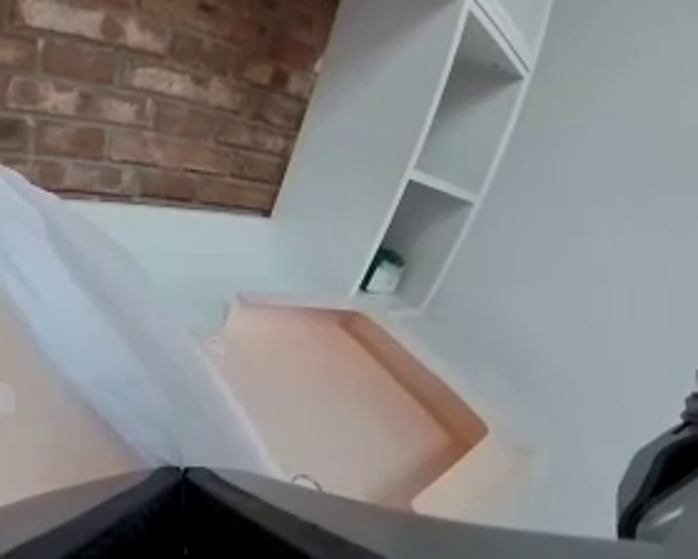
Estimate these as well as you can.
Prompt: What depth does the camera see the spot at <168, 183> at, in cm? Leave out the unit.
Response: 59.0

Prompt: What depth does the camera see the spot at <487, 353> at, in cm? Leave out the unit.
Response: 76.8

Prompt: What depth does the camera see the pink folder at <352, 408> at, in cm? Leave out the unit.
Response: 43.8

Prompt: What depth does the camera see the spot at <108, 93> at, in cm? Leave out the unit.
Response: 44.0

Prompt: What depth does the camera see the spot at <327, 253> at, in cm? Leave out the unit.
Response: 62.2

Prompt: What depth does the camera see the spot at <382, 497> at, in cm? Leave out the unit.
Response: 34.3

